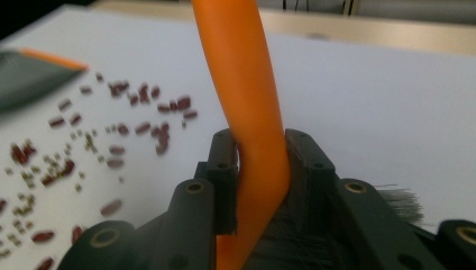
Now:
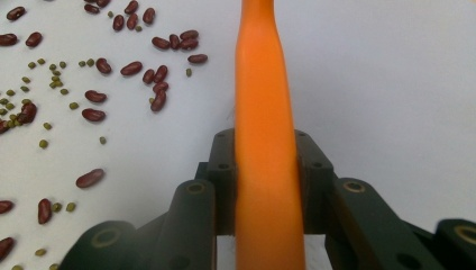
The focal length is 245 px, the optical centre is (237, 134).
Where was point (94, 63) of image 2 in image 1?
[116, 129]
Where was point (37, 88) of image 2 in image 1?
[76, 151]
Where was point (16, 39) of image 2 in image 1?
[63, 122]
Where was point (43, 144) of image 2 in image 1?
[78, 188]
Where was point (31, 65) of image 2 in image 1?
[73, 137]
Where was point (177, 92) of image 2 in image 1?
[176, 139]
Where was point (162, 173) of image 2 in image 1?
[165, 198]
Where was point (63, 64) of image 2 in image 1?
[94, 133]
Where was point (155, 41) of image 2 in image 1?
[159, 107]
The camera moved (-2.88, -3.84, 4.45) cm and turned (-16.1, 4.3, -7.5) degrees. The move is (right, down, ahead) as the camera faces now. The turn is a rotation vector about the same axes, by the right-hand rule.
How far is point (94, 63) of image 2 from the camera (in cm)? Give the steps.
In image 1: (116, 129)
Lens distortion: small
With the camera's turn undone = (116, 129) rotated by (16.1, -4.3, 7.5) degrees = (91, 37)
Parallax in y = 37 - 63 = -26 px
Pixels from centre = 37 - 134 = -97 px
Depth = (focal length × move down - pixels from centre × move ahead) / parallax = (245 × (-3.84) - (-97) × 4.45) / (-26) = (-940.8 - (-431.65)) / (-26) = -509.15 / (-26) = 19.6 cm
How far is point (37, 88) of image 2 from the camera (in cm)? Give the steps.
In image 1: (76, 151)
Lens distortion: small
With the camera's turn undone = (76, 151) rotated by (16.1, -4.3, 7.5) degrees = (46, 56)
Parallax in y = 56 - 88 = -32 px
Pixels from centre = 56 - 134 = -78 px
Depth = (focal length × move down - pixels from centre × move ahead) / parallax = (245 × (-3.84) - (-78) × 4.45) / (-32) = (-940.8 - (-347.1)) / (-32) = -593.7 / (-32) = 18.6 cm
